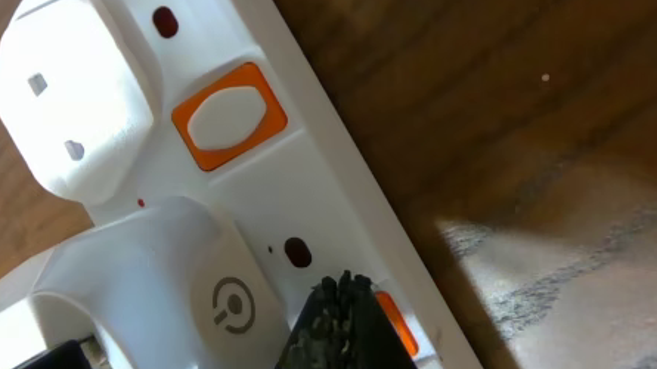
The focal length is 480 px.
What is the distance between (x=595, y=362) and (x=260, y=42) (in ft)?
0.325

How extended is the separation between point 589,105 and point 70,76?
0.363 feet

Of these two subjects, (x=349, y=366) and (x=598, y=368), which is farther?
(x=598, y=368)

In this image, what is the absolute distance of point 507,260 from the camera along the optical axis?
0.107 metres

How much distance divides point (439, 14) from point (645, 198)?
0.053 metres

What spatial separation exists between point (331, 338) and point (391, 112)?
0.170 feet

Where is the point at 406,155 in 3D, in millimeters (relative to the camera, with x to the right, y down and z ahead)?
(18, -7, 108)

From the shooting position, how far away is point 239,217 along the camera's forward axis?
10.5 centimetres

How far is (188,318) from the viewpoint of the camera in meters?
0.076

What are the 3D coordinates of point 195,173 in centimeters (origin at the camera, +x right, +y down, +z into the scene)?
(-2.9, -0.3, 10.6)

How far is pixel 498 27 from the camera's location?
0.093m

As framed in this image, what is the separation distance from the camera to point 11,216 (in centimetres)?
17.9

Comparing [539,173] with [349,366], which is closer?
[349,366]

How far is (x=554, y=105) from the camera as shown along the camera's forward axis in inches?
3.66

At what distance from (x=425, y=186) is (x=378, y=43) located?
34 mm

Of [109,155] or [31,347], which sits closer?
[31,347]

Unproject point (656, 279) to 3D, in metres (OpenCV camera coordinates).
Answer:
(0.064, 0.018, 0.095)

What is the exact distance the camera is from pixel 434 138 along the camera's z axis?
10.5 cm

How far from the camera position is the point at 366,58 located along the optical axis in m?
0.105

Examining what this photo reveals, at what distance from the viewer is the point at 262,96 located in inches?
3.91
